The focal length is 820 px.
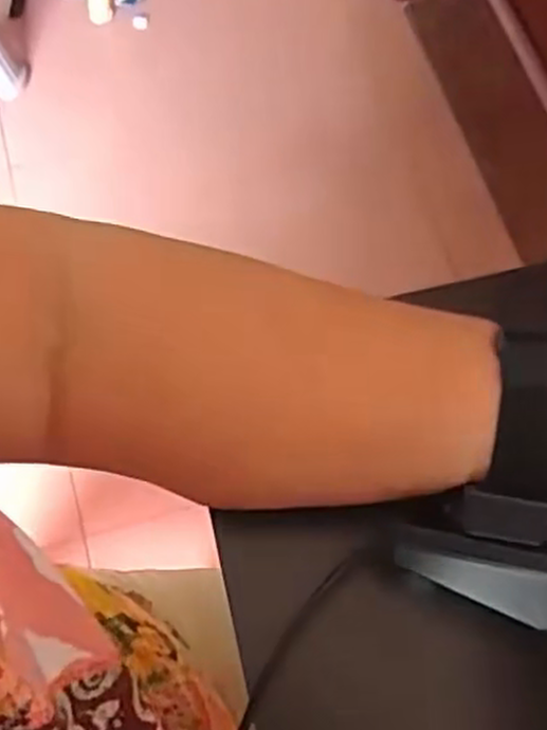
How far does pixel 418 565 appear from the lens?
0.912 ft

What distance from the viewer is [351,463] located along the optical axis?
0.907 ft

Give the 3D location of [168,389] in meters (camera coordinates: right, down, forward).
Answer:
(-0.035, 0.008, 0.275)

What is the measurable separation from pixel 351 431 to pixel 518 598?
0.078 meters

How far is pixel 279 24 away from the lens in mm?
1506

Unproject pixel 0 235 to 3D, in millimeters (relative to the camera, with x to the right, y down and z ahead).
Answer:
(-92, -44, 281)

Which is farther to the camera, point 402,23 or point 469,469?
point 402,23

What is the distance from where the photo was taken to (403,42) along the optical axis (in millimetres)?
1487

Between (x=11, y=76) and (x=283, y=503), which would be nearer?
(x=283, y=503)

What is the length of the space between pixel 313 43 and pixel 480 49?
0.294 metres

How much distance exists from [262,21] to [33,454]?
1.375 meters

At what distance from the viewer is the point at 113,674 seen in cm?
29.5

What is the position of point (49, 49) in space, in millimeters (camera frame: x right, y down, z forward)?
(-385, -542, 1431)

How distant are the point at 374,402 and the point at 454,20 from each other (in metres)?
1.367

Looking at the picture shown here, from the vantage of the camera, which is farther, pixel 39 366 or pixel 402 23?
pixel 402 23

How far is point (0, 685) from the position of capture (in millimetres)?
220

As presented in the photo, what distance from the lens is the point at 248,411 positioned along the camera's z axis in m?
0.273

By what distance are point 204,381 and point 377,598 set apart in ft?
0.383

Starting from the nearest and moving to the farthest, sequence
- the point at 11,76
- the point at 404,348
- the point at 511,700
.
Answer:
the point at 404,348, the point at 511,700, the point at 11,76

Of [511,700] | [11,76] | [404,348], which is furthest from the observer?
[11,76]

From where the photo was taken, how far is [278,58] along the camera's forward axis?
4.777ft

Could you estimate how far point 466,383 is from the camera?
10.26 inches

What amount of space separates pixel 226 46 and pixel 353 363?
1.343m
